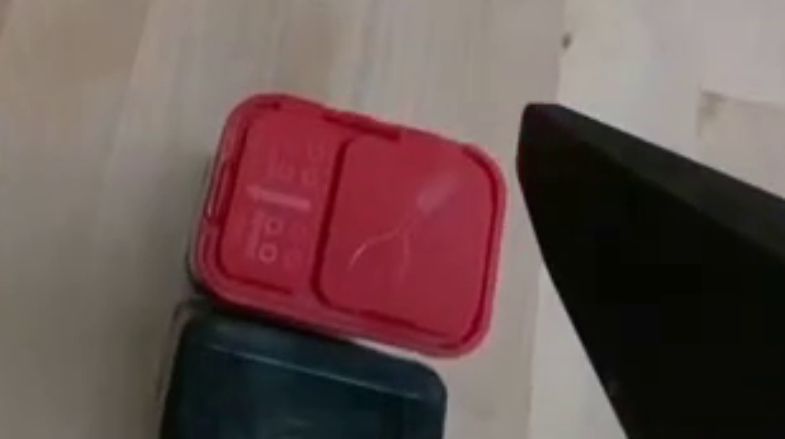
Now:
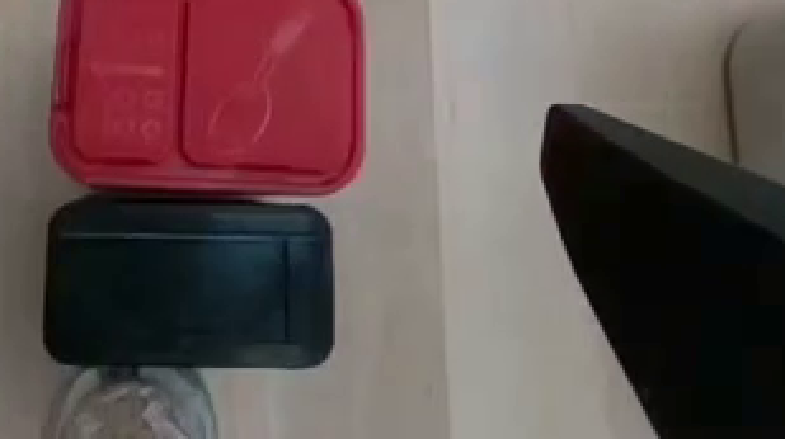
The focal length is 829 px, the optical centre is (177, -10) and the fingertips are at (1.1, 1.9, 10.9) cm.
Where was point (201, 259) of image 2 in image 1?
[319, 395]
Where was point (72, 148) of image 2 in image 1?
[216, 261]
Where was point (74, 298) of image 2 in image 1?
[194, 406]
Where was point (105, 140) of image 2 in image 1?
[247, 261]
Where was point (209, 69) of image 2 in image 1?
[354, 214]
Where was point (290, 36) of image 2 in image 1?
[436, 198]
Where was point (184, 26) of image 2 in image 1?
[337, 168]
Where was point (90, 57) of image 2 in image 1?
[247, 179]
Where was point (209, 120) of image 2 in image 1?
[347, 262]
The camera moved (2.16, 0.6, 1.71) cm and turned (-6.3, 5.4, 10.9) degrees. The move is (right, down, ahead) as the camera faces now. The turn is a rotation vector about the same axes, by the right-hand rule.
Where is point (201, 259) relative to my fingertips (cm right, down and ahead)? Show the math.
Match in image 1: (319, 395)
Lens distortion: small
Corrected for the turn = (319, 395) rotated by (6.3, -5.4, -10.9) degrees = (297, 258)
Disparity in x = 297 - 201 = 96 px
Pixels from centre = 297 - 177 = 120 px
Depth = (focal length * move right - pixels from centre * move ahead) / disparity = (829 * 2.16 - 120 * 1.71) / 96 = (1790.64 - 205.2) / 96 = 1585.44 / 96 = 16.5 cm
Right of the camera = (x - centre x) * depth / focal length = (201 - 177) * 16.5 / 829 = 0.5 cm
Down from the camera = (y - centre y) * depth / focal length = (259 - (-10)) * 16.5 / 829 = 5.4 cm
Offset = (right, down, depth) - fingertips = (0.5, 5.4, 16.5) - (1.1, 1.9, 10.9) = (-0.6, 3.5, 5.6) cm
Between the fingers? no
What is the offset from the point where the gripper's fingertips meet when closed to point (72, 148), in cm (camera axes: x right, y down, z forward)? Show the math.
Match in image 1: (216, 261)
Lens distortion: small
Corrected for the turn = (216, 261) rotated by (6.3, -5.4, -10.9) degrees = (179, 159)
Disparity in x = 179 - 72 = 107 px
Pixels from centre = 179 - 177 = 2 px
Depth = (focal length * move right - pixels from centre * move ahead) / disparity = (829 * 2.16 - 2 * 1.71) / 107 = (1790.64 - 3.42) / 107 = 1787.22 / 107 = 16.7 cm
Right of the camera = (x - centre x) * depth / focal length = (72 - 177) * 16.7 / 829 = -2.1 cm
Down from the camera = (y - centre y) * depth / focal length = (148 - (-10)) * 16.7 / 829 = 3.2 cm
Offset = (right, down, depth) - fingertips = (-2.1, 3.2, 16.7) - (1.1, 1.9, 10.9) = (-3.2, 1.3, 5.8) cm
Between the fingers? no
